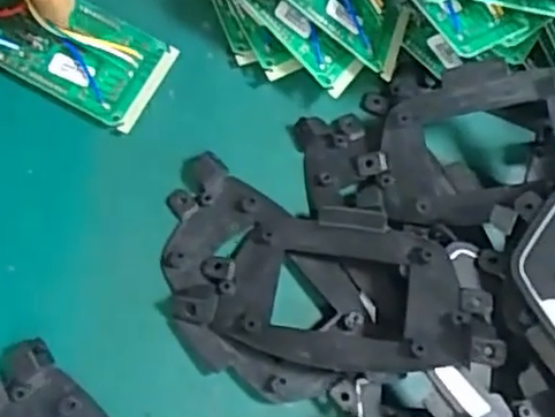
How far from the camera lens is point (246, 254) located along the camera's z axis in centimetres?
33.5

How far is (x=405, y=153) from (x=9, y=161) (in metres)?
0.179

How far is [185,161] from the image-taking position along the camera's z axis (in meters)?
0.348

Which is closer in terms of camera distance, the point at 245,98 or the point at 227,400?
the point at 227,400

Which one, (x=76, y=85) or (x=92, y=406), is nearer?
(x=92, y=406)

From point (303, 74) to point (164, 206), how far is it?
93 mm

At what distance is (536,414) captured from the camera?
1.022ft

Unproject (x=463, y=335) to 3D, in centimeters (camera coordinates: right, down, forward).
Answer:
(7.2, 4.9, 30.5)

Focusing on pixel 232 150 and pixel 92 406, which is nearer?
pixel 92 406

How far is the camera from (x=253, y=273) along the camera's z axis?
331 millimetres

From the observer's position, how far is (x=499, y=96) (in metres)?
0.343

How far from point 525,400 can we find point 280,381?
0.321ft

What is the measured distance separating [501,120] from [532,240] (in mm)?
82

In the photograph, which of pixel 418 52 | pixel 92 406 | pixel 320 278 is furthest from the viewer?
pixel 418 52

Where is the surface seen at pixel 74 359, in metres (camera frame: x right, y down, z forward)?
(-0.084, 0.063, 0.319)

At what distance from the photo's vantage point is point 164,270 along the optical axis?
1.092 ft

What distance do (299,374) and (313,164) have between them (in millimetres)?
99

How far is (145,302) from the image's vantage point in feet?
1.082

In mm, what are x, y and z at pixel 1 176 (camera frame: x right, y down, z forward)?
(-122, -14, 334)

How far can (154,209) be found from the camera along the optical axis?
34.1 cm

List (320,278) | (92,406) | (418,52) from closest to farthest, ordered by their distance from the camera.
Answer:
(92,406) → (320,278) → (418,52)

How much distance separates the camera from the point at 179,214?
1.122ft

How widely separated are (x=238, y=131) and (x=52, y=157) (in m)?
0.086
